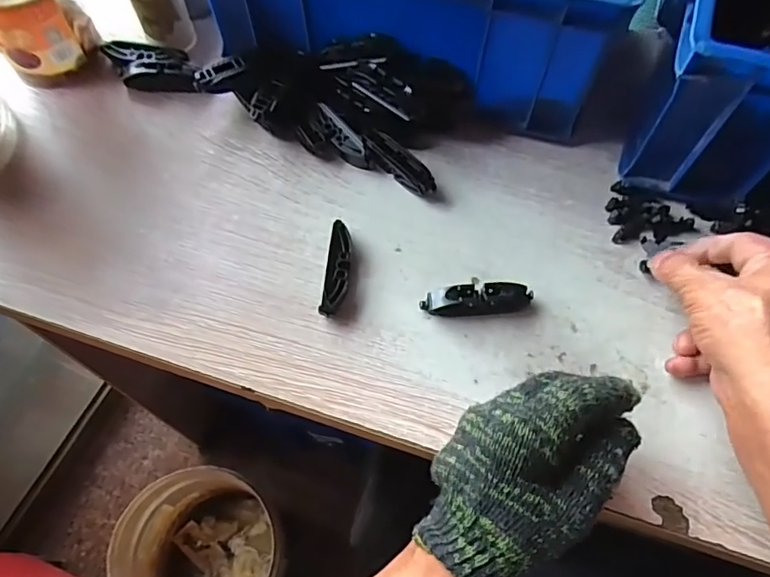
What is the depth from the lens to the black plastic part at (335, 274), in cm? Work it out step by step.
Edge pixels: (343, 222), (328, 317)
True size across the view ≈ 7.4 cm
Size in pixels = √((343 - 328)² + (317 - 222)²) = 96 px
Focal length ≈ 520 px
Distance = focal length × true size / size in pixels = 520 × 7.4 / 96 = 40.1 cm
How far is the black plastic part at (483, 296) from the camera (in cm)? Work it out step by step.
Edge pixels: (421, 301), (534, 296)
True size across the view ≈ 8.5 cm
Size in pixels = √((534 - 421)² + (301 - 296)²) = 113 px
Distance = focal length × true size / size in pixels = 520 × 8.5 / 113 = 39.1 cm
